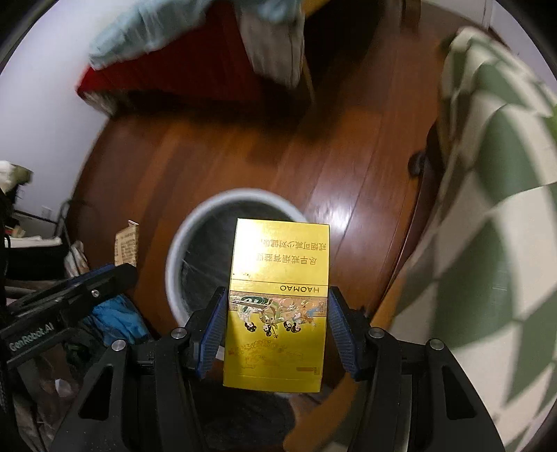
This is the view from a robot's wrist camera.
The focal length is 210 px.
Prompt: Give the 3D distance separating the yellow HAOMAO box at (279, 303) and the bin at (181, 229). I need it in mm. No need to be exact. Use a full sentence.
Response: The vector from the yellow HAOMAO box at (279, 303) to the bin at (181, 229) has a length of 266 millimeters.

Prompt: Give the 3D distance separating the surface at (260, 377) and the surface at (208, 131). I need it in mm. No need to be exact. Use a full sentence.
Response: The vector from the surface at (260, 377) to the surface at (208, 131) has a length of 827 millimeters.

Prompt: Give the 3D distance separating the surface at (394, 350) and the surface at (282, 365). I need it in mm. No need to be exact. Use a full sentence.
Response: The vector from the surface at (394, 350) to the surface at (282, 365) has a length of 61 millimeters.

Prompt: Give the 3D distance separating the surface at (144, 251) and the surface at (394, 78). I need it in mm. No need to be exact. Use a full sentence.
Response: The vector from the surface at (144, 251) to the surface at (394, 78) has a length of 1162 millimeters.

